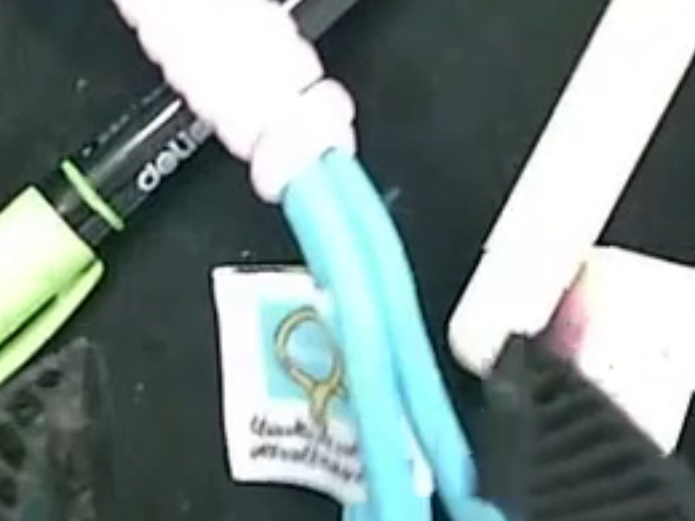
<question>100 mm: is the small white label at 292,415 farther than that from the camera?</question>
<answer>yes</answer>
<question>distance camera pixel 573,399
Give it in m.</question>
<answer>It's 0.121 m away.</answer>
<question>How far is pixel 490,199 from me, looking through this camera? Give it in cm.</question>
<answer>It's about 16.9 cm away.</answer>
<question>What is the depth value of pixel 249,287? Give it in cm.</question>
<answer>Close to 16.0 cm.</answer>
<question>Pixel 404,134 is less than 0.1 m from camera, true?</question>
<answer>no</answer>
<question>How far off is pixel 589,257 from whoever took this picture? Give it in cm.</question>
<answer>Close to 16.7 cm.</answer>
